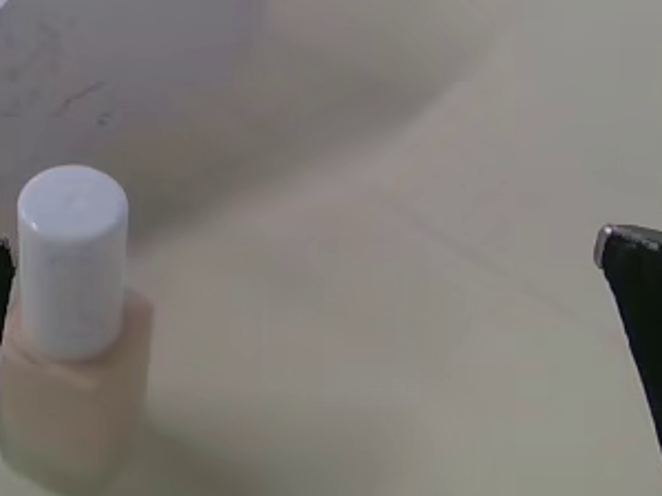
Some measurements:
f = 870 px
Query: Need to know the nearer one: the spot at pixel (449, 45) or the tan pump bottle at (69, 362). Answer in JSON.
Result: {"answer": "tan pump bottle at (69, 362)"}
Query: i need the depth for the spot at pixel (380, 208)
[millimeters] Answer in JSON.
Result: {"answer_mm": 356}
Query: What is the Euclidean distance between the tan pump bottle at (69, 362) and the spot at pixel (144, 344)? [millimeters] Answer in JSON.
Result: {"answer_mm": 23}
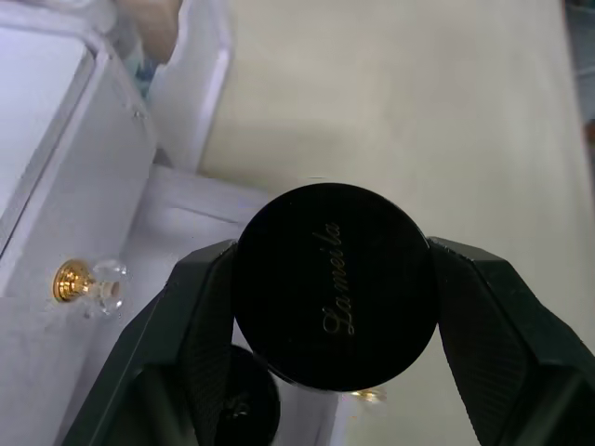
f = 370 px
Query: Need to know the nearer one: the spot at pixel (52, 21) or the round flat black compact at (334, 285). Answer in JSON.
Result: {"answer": "round flat black compact at (334, 285)"}
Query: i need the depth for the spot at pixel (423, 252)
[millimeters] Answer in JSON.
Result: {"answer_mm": 89}
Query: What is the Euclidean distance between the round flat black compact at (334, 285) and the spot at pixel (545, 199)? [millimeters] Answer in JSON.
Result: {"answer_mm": 212}
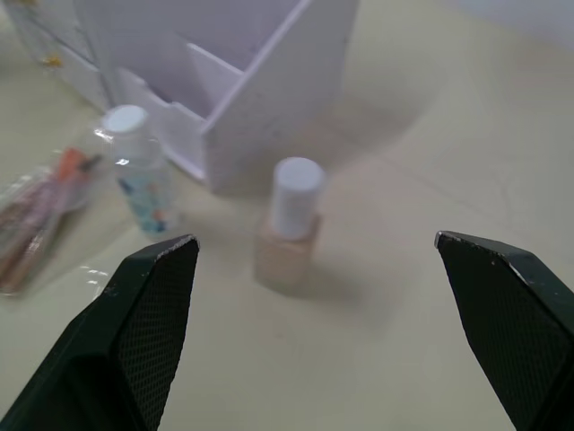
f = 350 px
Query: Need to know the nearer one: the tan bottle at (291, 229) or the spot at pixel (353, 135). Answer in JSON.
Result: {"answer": "tan bottle at (291, 229)"}
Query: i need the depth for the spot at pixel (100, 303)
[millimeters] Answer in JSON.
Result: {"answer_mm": 62}
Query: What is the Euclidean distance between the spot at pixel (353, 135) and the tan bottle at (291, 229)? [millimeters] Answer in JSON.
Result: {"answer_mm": 198}
